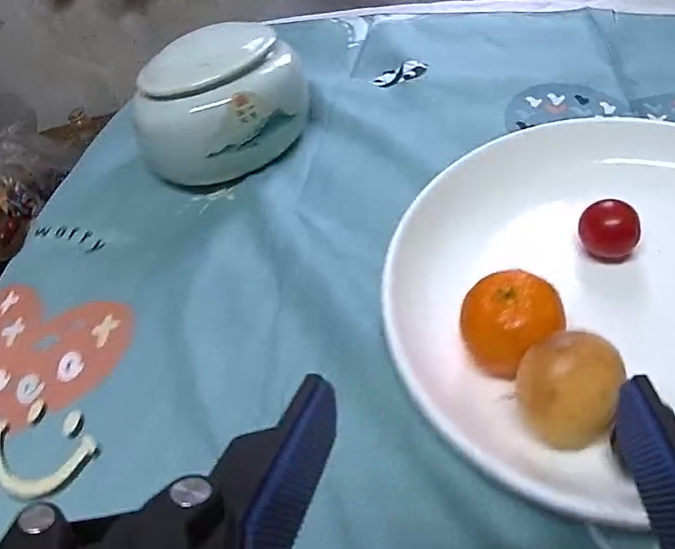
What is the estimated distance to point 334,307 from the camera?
11.25 inches

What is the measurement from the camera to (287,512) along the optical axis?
90mm

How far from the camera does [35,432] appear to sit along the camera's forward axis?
0.872 ft

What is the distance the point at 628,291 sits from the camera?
25.1 centimetres

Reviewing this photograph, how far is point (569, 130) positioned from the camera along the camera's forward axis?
0.31 m

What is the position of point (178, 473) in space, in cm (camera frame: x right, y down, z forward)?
(-7.6, 9.0, 23.8)

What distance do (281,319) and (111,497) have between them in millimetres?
128

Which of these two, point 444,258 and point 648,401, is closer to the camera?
point 648,401

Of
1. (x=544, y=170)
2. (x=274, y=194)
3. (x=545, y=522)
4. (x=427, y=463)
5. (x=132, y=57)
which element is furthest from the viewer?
(x=132, y=57)

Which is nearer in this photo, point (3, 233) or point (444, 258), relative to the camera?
point (444, 258)

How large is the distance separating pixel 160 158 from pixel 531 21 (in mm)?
374

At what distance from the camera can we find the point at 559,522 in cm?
18.6

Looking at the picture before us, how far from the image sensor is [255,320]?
0.963 ft

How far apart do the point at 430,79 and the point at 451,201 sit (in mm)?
185

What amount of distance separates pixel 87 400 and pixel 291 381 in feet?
0.38

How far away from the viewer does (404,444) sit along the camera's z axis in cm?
22.6

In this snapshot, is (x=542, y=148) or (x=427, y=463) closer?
(x=427, y=463)

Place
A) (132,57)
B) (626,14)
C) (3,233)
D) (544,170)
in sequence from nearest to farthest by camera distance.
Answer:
(544,170) < (626,14) < (3,233) < (132,57)

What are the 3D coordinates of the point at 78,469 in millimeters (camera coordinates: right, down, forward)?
(-134, 96, 248)

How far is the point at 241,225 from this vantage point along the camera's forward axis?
351 mm

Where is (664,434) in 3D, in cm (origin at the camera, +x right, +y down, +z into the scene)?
(5.7, 3.0, 8.5)

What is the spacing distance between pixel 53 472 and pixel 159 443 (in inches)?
2.57

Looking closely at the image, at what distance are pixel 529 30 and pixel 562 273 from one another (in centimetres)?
31.8
